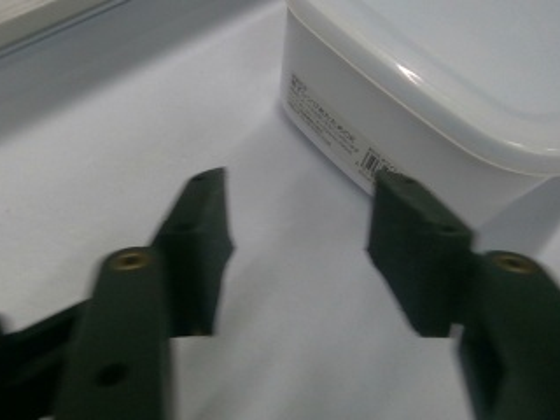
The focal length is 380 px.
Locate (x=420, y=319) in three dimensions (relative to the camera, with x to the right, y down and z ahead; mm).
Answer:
(29, 22, 78)

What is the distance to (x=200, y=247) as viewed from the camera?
77mm

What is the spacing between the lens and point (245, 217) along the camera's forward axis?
14.8 cm

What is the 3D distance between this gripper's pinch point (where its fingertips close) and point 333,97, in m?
0.05

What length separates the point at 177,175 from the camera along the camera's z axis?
15.4cm

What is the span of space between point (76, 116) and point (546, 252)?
0.672 feet

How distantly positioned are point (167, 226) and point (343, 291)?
0.262ft

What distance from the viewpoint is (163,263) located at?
7.5 cm

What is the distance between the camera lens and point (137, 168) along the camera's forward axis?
0.15 metres

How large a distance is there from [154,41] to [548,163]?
0.576ft

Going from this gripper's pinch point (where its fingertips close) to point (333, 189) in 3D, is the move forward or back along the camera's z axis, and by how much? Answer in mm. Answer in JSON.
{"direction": "forward", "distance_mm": 46}

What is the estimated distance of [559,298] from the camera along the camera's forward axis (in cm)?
6.5

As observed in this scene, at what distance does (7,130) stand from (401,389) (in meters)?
0.18

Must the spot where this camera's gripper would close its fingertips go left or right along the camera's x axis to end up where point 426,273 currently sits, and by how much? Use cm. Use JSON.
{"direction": "right", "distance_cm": 2.1}

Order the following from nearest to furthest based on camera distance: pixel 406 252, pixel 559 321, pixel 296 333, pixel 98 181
1. pixel 559 321
2. pixel 406 252
3. pixel 296 333
4. pixel 98 181

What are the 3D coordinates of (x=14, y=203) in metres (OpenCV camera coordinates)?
(-0.100, -0.002, 0.141)

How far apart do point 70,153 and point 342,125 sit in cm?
11.0

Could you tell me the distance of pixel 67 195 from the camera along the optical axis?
14.5 cm

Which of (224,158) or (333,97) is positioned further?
(224,158)

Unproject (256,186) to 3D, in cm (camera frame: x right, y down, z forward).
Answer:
(-1.0, -1.0, 15.5)

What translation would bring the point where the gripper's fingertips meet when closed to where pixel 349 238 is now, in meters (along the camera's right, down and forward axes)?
(0.018, 0.009, 0.036)

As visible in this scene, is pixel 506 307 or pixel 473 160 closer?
pixel 506 307

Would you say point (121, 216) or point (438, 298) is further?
point (121, 216)

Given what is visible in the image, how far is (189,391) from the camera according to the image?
118mm

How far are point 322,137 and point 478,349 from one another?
0.11 metres

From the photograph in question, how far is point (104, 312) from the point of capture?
0.201ft

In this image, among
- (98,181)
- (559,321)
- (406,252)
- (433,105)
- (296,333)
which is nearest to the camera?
(559,321)
